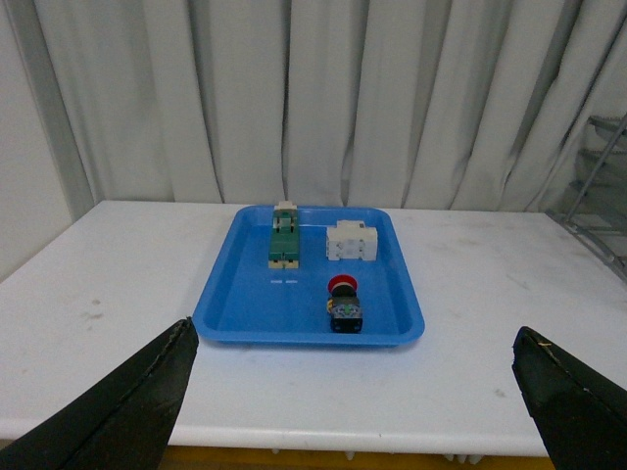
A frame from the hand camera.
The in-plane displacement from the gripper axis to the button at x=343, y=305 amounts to 1.1 inches right and 8.8 inches down.
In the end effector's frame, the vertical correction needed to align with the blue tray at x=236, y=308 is 10.2 inches down.
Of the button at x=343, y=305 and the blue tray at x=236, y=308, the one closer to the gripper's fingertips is the button.
